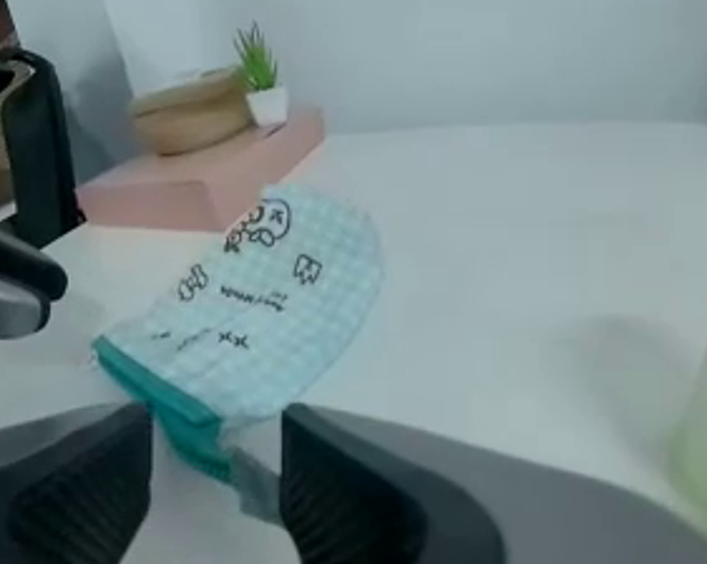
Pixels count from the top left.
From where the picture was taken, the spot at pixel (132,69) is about 20.9 inches away.
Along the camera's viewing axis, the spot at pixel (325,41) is 22.8 inches out.
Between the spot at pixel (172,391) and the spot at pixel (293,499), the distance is 4.0 inches.
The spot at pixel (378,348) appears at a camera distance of 8.8 inches.
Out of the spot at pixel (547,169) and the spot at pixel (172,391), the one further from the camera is the spot at pixel (547,169).
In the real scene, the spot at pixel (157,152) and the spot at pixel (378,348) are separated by 15.9 inches, point to point.
